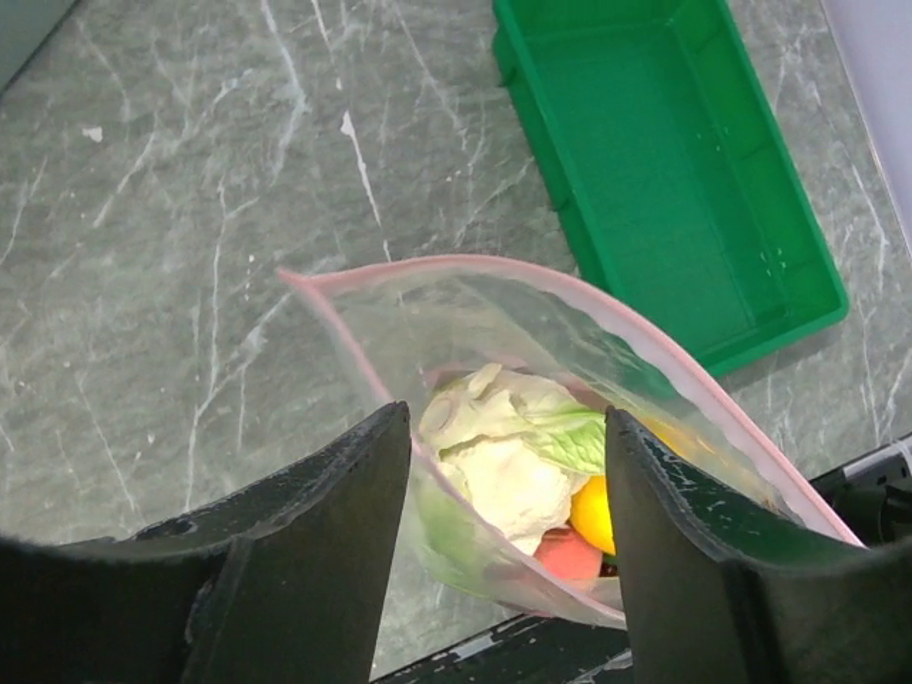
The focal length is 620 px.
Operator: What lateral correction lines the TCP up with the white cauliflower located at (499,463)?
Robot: About 1.1 centimetres to the left.
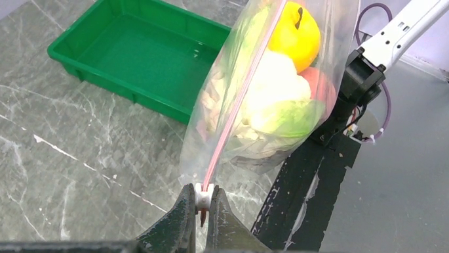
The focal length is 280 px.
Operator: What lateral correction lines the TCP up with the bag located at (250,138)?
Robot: About 3.2 centimetres to the right.
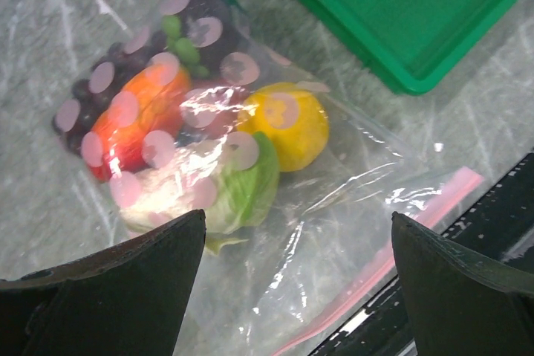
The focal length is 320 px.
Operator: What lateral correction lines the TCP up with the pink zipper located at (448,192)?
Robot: About 9.6 centimetres to the right.
